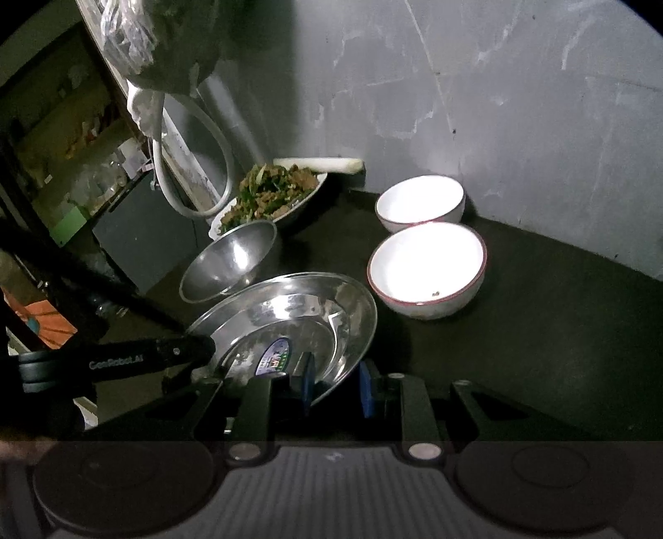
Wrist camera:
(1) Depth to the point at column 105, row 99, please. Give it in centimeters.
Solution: I'd say 118.5 centimeters.
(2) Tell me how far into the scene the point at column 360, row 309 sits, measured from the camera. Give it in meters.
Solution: It's about 0.186 meters away.
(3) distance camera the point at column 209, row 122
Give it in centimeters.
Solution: Depth: 54.5 centimeters.
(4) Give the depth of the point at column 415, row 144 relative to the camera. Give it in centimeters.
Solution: Depth: 28.5 centimeters.
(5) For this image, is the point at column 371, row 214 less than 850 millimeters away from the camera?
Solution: yes
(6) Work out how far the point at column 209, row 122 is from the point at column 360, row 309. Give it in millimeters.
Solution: I'd say 582 millimeters.
